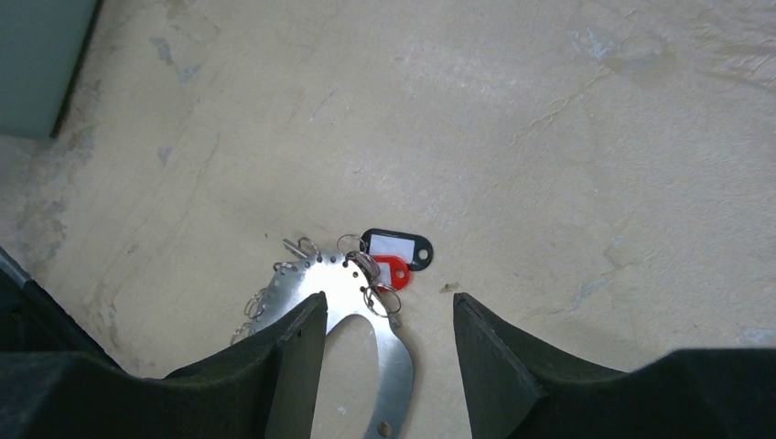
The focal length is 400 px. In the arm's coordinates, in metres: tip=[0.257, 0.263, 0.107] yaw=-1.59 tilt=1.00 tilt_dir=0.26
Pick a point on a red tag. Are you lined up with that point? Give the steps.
Red tag: at (394, 270)
Going straight down, the gripper lands at: (454, 288)
Offset right in the picture ≈ -0.035 m
Offset up in the picture ≈ 0.010 m
Picture right, in the arm's axes = (cos(yaw), sin(yaw)) = (cos(-1.59), sin(-1.59)) = (-0.019, -1.000)
Picture up, in the arm's axes = (-sin(yaw), cos(yaw)) = (1.000, -0.019)
Move = offset right × picture right + offset up × picture up = -0.035 × (-0.019, -1.000) + 0.010 × (1.000, -0.019) = (0.011, 0.035) m
New position = tip + move = (0.257, 0.263) + (0.011, 0.035) = (0.268, 0.298) m
Length of the move = √(0.011² + 0.035²) = 0.037 m
Lined up (within 0.02 m)? 0.037 ≥ 0.02, so no
